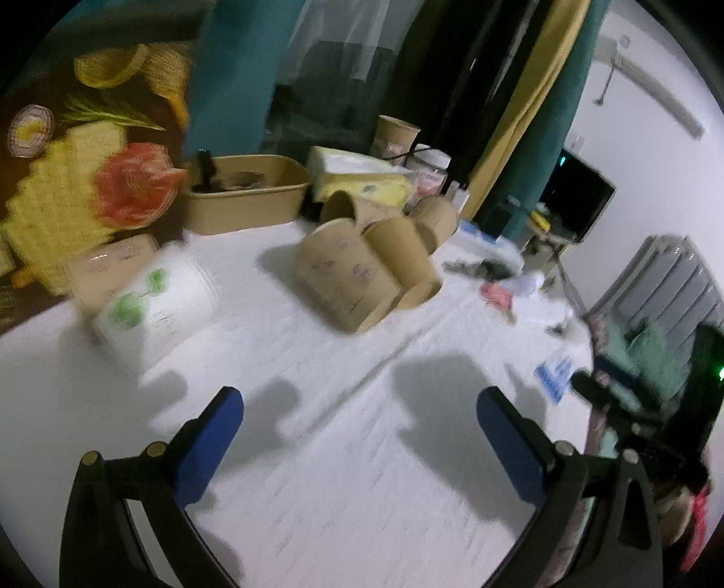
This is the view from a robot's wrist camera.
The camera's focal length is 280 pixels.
what's the gap in depth from the point at (339, 380) to the point at (412, 282)
(Unit: millimeters) Roughly is fine. Return JSON.
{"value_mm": 46}
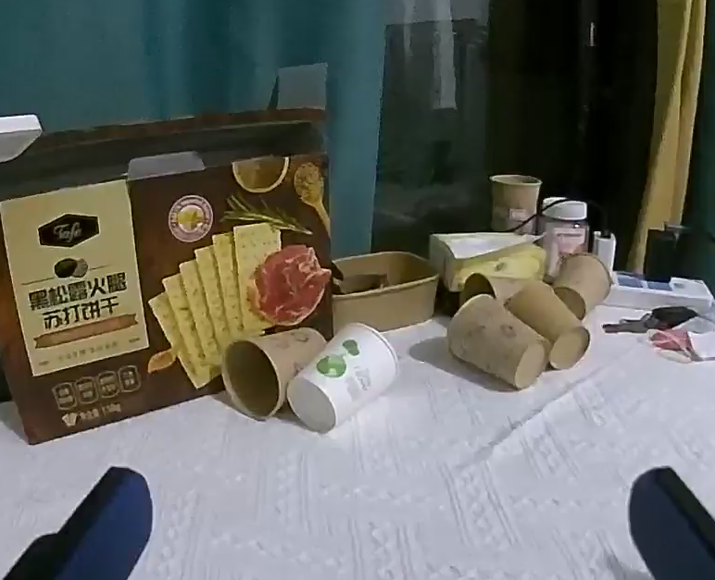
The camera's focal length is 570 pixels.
what's the gap in depth from the point at (37, 490) to the point at (134, 291)
(Unit: millimeters) Roughly is fine. Return JSON.
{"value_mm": 83}
